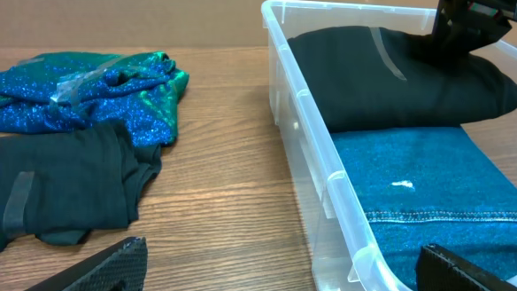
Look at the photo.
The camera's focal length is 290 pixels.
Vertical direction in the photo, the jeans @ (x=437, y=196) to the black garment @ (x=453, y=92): up.
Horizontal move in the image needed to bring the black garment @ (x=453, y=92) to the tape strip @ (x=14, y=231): left.
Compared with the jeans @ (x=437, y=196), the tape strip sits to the left in the photo.
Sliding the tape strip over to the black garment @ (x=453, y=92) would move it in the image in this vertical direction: up.
